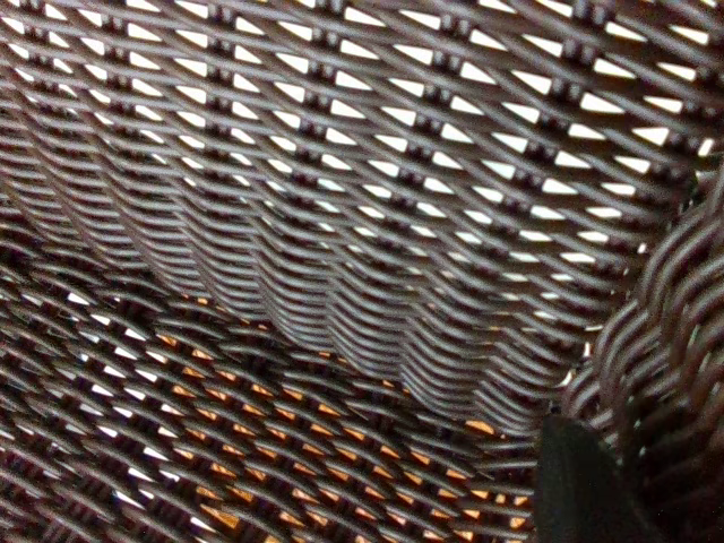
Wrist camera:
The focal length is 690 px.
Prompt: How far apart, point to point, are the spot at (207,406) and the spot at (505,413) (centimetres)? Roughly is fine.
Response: roughly 10 centimetres

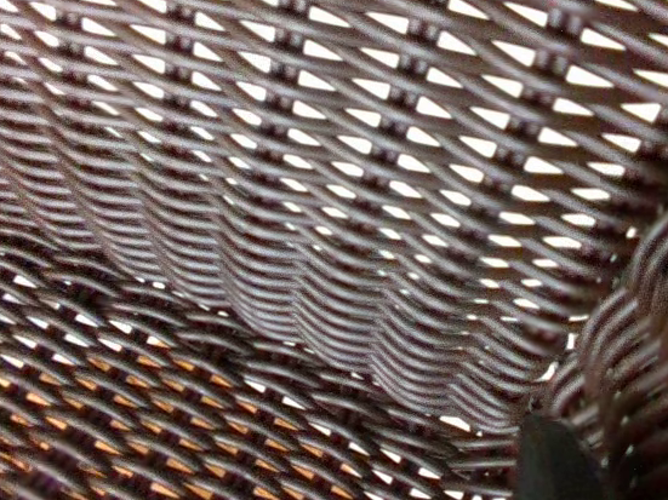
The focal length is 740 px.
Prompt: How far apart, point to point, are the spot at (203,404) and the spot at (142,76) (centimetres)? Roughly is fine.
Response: roughly 10 centimetres

